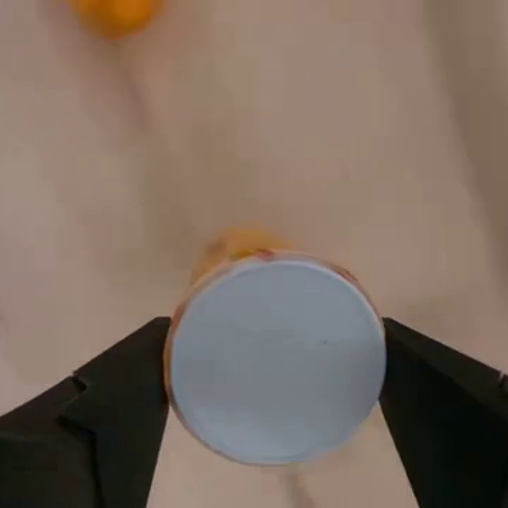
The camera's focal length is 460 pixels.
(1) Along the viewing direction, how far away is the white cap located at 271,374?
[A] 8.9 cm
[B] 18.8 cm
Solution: A
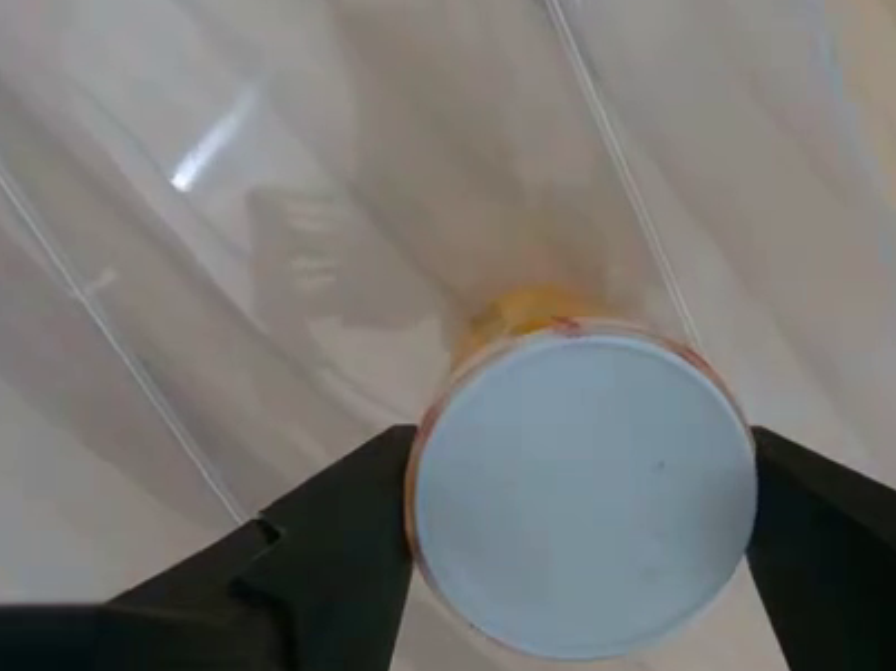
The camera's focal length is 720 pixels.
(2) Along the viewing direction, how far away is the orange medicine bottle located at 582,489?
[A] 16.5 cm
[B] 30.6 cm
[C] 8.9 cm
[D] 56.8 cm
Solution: C
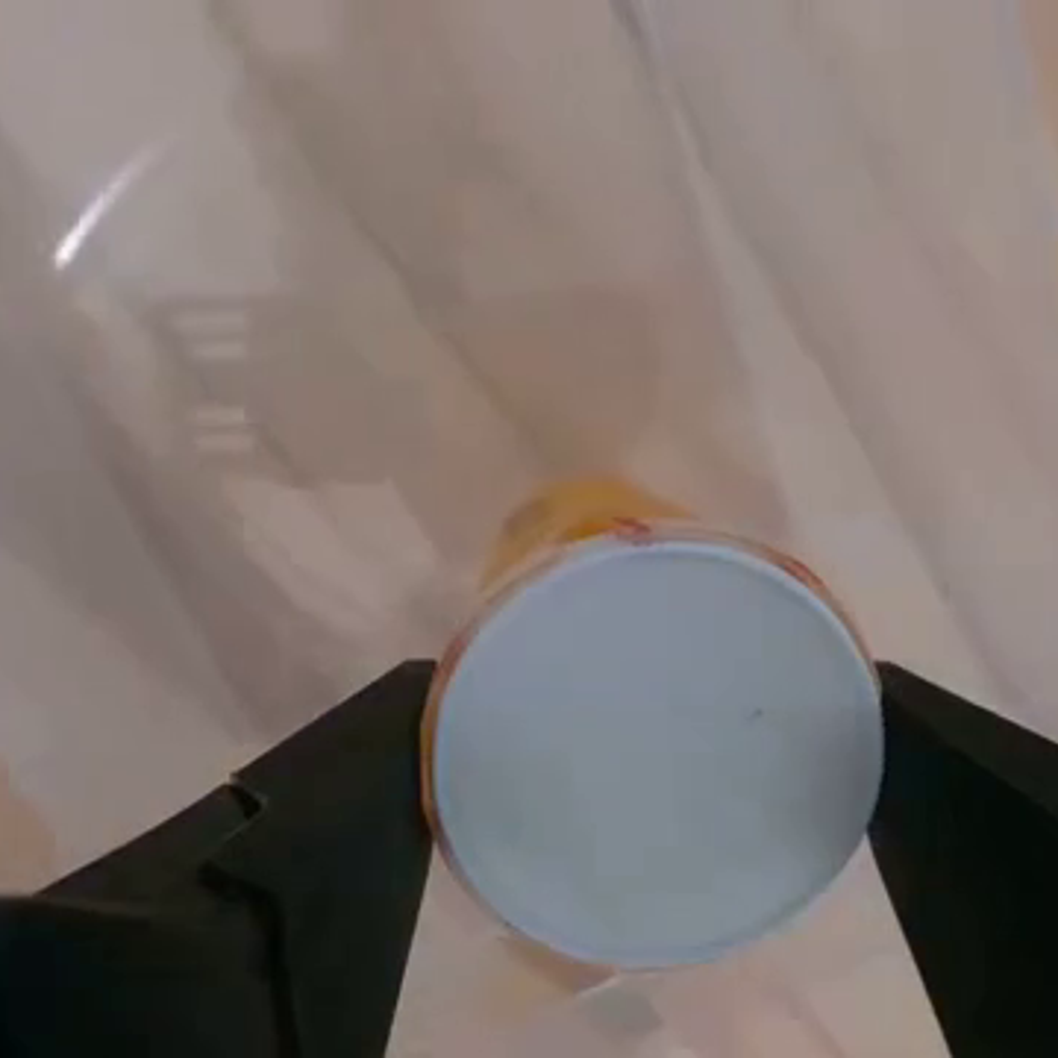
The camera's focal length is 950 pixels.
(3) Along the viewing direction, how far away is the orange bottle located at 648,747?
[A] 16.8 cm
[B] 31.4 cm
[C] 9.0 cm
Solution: C
